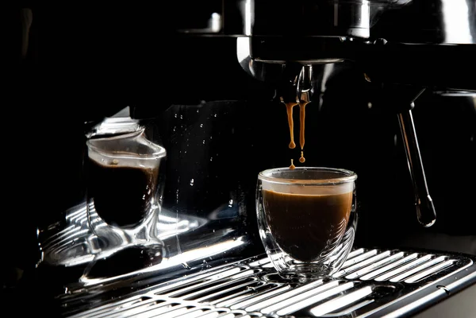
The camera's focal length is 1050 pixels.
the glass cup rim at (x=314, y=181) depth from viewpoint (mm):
687
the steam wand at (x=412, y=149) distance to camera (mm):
710
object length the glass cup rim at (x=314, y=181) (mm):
66
